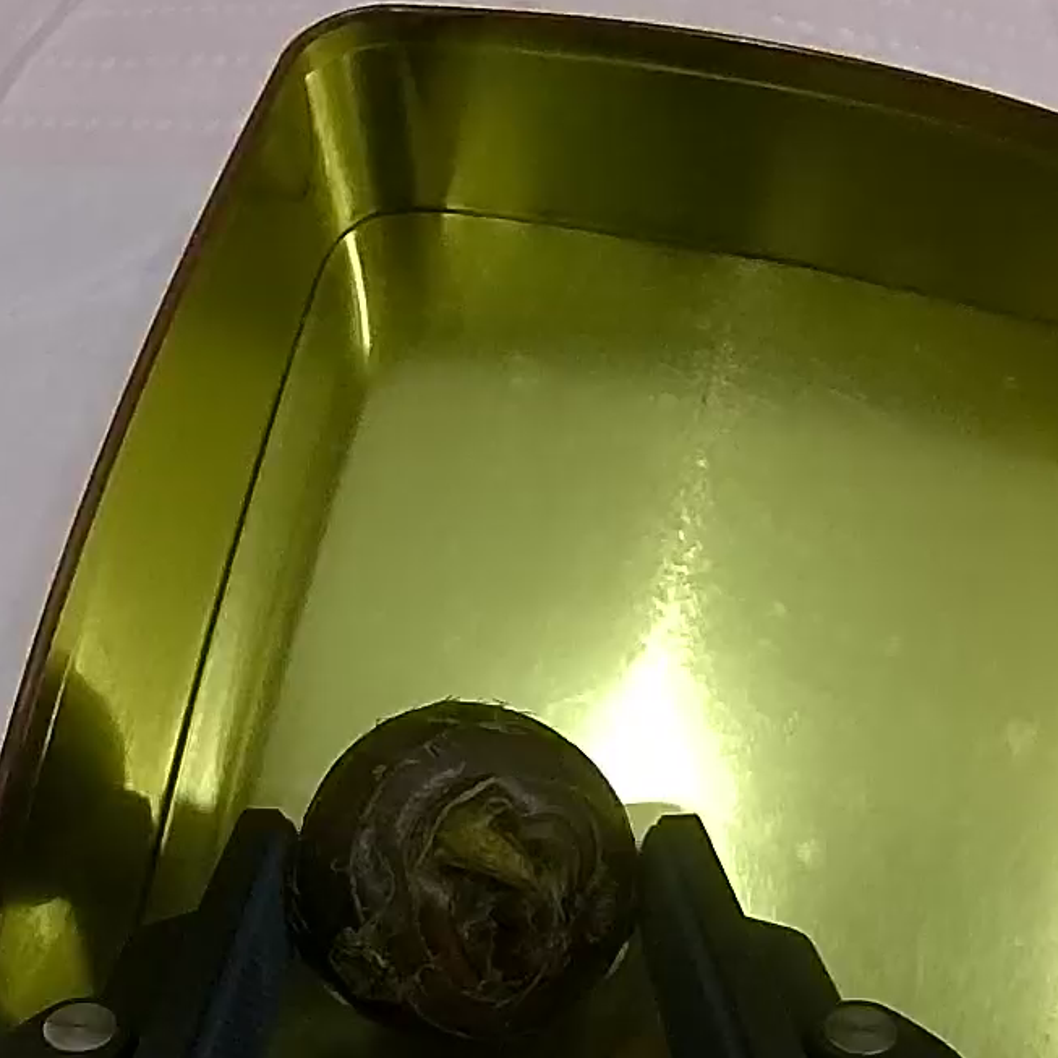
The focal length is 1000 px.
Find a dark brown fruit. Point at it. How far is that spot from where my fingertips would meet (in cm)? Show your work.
Where the fingertips would meet: at (460, 836), depth ≈ 13.1 cm
Dark brown fruit: at (464, 896), depth ≈ 10.4 cm
Forward = object depth − fingertip depth = 10.4 − 13.1 = -2.7 cm
Right of the fingertips ≈ 0.0 cm
Down from the fingertips ≈ 0.0 cm
Straight-line distance = √(forward² + right² + down²) = √((-2.7)² + 0.0² + 0.0²) = 2.7 cm
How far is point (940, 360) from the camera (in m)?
0.152
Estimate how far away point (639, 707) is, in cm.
13.6
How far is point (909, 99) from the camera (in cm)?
11.8
